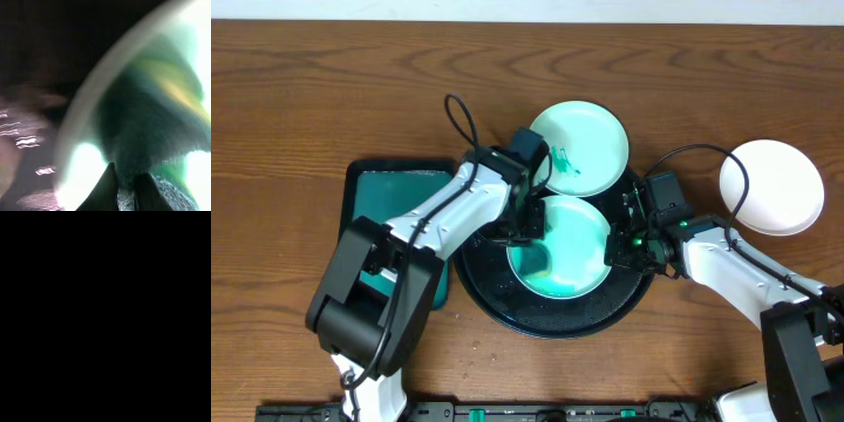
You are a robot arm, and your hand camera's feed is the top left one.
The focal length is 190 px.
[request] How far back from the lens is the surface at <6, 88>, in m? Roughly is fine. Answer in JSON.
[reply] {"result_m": 0.09}
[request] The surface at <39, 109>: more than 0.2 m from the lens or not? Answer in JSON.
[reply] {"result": false}
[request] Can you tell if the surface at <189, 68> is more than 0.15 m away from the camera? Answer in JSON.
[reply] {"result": false}
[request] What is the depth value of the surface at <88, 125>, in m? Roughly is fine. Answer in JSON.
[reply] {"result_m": 0.09}
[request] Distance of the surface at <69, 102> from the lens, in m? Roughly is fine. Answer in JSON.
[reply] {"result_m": 0.09}
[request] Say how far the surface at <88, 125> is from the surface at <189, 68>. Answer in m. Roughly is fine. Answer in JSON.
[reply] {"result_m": 0.06}
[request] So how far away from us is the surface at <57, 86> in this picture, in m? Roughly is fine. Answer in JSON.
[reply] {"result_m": 0.08}
